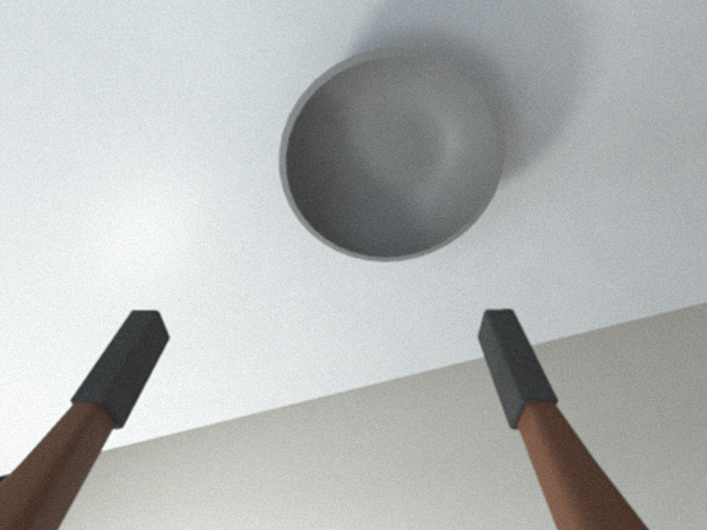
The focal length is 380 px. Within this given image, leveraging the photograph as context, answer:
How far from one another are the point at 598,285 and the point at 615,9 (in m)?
0.154

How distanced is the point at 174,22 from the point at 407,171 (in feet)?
0.394

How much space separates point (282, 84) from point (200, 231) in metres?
0.097

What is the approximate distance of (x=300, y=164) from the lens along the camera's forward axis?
0.177 metres

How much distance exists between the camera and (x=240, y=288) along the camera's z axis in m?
0.249

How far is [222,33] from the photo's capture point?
0.161 m

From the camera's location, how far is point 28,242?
0.747ft

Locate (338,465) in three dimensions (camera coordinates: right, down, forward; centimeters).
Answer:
(-1.8, 24.5, 46.5)

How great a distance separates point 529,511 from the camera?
0.355 metres

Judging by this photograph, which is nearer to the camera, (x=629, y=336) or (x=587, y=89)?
(x=587, y=89)

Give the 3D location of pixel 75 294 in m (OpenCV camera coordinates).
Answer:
(-0.186, 0.020, 0.253)

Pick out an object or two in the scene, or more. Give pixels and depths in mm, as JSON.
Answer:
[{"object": "bowl", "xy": [391, 154], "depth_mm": 188}]

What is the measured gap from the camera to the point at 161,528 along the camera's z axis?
500mm

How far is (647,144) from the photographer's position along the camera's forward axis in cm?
18.8

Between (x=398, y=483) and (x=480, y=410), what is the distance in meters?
0.123

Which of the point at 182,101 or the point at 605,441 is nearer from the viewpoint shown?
the point at 182,101

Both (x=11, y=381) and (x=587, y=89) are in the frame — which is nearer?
(x=587, y=89)

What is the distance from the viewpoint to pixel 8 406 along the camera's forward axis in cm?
33.7
